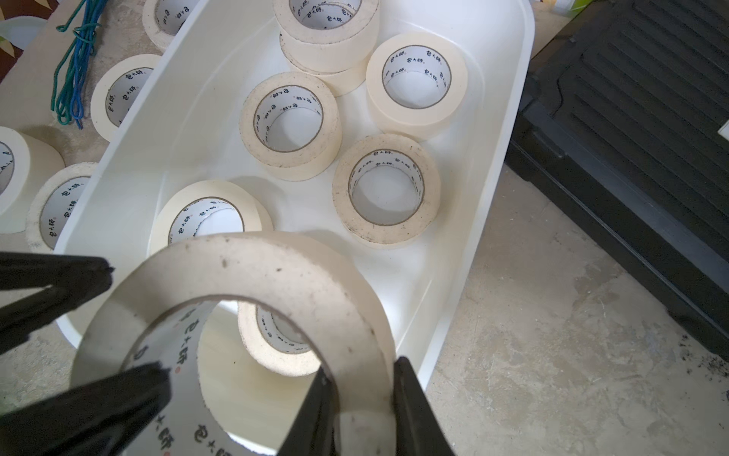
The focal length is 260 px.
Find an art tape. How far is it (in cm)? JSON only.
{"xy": [120, 84], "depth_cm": 31.6}
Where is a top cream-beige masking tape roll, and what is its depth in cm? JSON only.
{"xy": [330, 32], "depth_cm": 26.9}
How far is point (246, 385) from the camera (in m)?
0.24
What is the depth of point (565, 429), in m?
0.26
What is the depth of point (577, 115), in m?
0.24
